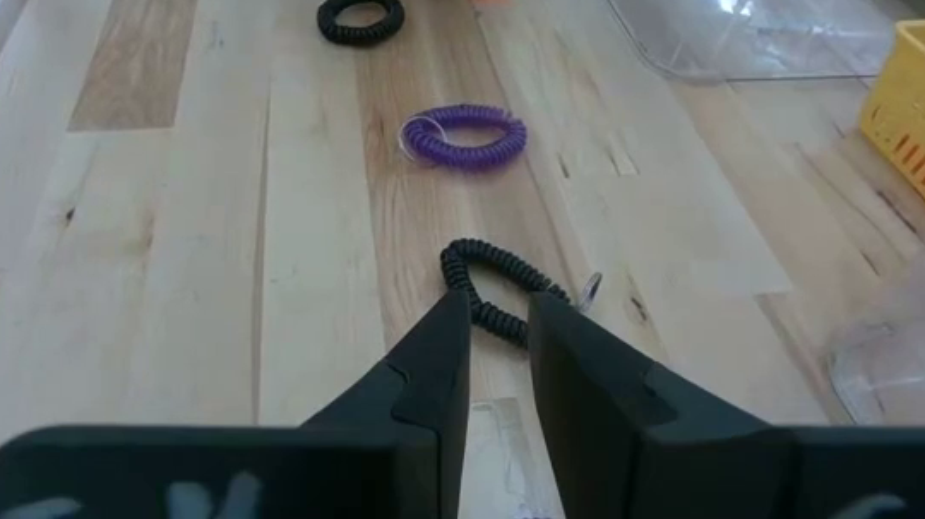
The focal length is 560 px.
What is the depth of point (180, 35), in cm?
30.1
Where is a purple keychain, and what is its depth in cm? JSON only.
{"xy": [422, 136], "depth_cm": 26.0}
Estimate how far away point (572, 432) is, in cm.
8.0
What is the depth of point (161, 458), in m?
0.04
